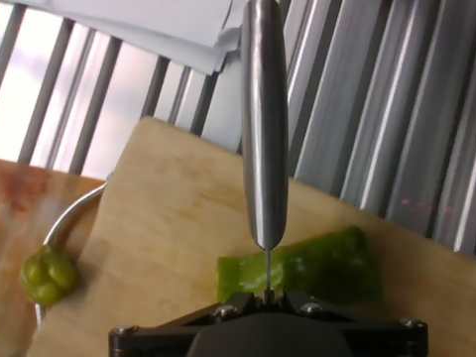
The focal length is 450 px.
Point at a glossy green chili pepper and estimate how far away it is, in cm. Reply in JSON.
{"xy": [49, 272], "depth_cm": 30.6}
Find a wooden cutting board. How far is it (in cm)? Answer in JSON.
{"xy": [172, 223], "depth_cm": 33.0}
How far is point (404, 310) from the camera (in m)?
0.33
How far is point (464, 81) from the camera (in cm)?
36.4
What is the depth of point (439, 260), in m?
0.34
